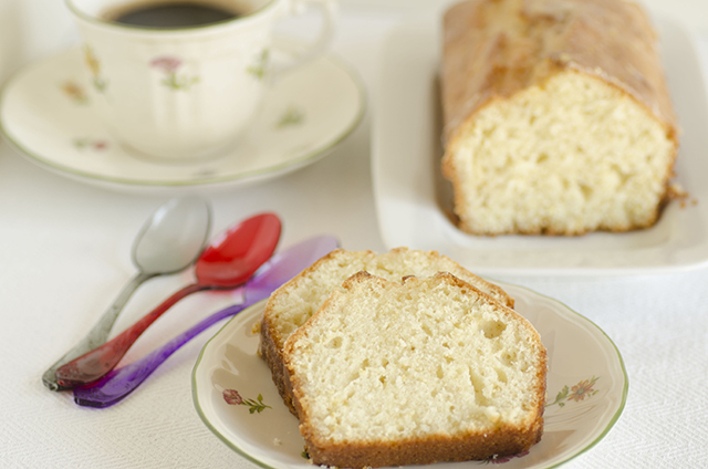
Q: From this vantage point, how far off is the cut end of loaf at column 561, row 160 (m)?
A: 0.442 meters
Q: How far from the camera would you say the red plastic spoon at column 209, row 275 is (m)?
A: 0.407 meters
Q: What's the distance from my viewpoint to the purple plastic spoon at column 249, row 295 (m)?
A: 0.399 meters
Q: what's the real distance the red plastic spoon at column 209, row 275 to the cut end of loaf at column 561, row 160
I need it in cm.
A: 15.4 centimeters
